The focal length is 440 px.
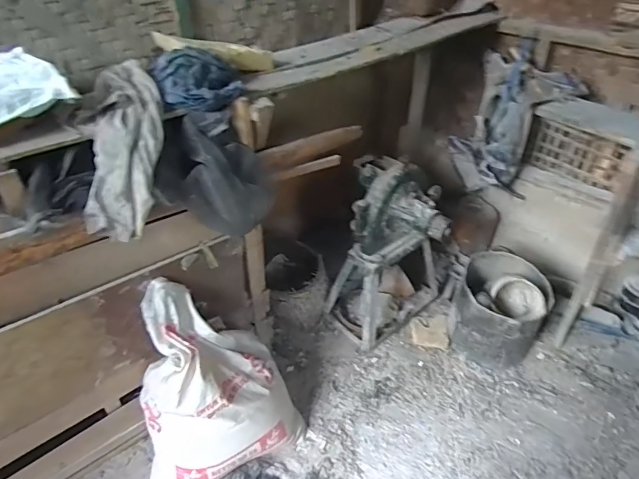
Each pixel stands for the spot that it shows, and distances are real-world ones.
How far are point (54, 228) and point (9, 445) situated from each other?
0.622m

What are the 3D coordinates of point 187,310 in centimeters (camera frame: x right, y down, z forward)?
(-38.1, 20.3, 127.4)

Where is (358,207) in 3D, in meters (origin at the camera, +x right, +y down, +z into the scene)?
(0.137, -0.115, 1.586)

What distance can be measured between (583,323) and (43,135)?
2.075m

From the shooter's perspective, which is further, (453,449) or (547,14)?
(547,14)

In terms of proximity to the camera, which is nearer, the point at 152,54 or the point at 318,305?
the point at 152,54

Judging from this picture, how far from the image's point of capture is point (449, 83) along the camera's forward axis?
6.844 ft

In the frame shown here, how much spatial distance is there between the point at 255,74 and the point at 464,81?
1.134 meters

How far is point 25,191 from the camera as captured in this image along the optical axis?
93.1 centimetres

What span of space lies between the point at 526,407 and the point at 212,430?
3.735ft

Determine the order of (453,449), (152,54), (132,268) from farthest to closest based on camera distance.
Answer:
1. (453,449)
2. (152,54)
3. (132,268)

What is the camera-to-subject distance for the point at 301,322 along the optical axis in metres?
1.868

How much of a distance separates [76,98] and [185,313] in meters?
0.629

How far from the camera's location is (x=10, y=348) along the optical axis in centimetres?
102.5

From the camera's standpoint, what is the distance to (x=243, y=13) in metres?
1.471

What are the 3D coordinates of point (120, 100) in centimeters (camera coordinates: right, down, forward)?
(-47.7, -33.2, 103.6)

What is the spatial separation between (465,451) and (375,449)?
0.985 feet

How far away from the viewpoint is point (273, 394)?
1433 mm

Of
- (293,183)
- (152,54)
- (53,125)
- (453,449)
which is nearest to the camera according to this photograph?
(53,125)

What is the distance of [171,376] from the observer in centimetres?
123.2

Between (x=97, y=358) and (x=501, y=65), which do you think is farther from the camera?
(x=501, y=65)

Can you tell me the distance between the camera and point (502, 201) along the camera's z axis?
2.125m

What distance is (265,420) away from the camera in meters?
1.381
